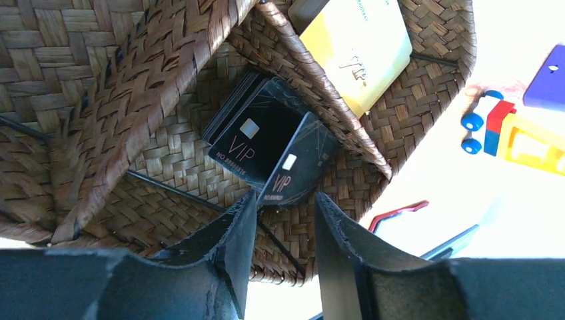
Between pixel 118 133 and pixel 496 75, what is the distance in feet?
1.67

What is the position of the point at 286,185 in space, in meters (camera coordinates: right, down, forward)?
(-0.001, 0.015, 0.195)

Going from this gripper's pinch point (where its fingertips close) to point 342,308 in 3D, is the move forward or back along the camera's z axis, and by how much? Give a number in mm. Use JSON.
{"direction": "back", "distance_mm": 72}

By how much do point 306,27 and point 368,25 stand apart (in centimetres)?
4.6

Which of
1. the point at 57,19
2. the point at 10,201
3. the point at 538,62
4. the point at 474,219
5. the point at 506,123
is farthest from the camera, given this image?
the point at 474,219

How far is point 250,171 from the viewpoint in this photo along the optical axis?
0.583ft

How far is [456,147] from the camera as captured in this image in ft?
1.51

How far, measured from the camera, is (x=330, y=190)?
8.48 inches

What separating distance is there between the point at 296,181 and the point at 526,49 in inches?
19.13

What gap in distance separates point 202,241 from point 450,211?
659 mm

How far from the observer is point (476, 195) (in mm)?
687

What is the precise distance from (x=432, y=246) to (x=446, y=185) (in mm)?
208

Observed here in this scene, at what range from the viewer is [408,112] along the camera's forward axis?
0.21 metres

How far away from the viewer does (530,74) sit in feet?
1.69

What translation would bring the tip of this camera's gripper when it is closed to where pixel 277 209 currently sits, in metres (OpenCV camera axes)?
(-0.007, 0.020, 0.085)

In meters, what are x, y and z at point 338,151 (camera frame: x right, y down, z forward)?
(0.040, -0.009, 0.225)

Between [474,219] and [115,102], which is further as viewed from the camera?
[474,219]

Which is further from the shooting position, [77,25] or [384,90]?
[384,90]

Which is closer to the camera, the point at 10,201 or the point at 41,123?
the point at 10,201

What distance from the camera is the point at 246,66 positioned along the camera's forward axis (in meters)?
0.18

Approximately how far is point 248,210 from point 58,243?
6.1cm

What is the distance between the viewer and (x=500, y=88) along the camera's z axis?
1.500 feet

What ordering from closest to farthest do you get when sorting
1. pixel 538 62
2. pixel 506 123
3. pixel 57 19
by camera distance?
pixel 57 19 → pixel 506 123 → pixel 538 62

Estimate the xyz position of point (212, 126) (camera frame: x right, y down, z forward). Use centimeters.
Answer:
(-4.6, -2.2, 17.6)

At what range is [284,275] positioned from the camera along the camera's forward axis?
176 millimetres

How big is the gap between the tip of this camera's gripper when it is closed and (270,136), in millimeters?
43

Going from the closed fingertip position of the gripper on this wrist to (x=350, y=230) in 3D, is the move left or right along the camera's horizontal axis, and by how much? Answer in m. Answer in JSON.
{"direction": "right", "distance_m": 0.022}
